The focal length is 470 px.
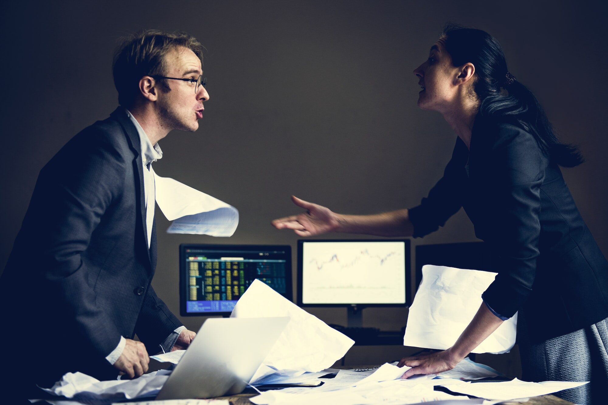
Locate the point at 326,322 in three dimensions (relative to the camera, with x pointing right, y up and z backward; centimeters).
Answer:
(13, -68, -267)

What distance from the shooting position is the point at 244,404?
34.5 inches

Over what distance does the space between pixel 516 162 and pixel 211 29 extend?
2.19m

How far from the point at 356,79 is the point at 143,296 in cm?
203

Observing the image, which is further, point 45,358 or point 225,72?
point 225,72

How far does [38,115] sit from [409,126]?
212 cm

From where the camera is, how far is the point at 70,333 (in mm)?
959

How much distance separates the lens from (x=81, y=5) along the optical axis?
106 inches

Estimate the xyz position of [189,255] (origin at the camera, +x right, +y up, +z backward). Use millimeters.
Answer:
(-557, -260, -2297)

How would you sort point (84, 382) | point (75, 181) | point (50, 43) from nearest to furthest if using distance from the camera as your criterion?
point (84, 382), point (75, 181), point (50, 43)

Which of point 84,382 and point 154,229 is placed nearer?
point 84,382

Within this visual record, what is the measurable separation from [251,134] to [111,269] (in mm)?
1745

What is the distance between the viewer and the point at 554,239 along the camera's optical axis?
1.06 m

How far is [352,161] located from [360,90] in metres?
0.42

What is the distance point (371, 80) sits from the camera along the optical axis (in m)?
2.79

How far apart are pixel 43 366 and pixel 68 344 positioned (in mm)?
95

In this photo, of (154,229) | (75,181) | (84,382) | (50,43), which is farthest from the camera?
(50,43)

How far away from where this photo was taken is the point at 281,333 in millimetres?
1034

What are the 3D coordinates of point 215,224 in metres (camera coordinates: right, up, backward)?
(-0.23, -0.06, -1.22)

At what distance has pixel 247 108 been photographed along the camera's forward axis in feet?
9.02

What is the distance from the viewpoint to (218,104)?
8.95 feet

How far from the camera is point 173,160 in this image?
8.80ft

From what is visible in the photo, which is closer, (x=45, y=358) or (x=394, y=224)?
(x=45, y=358)
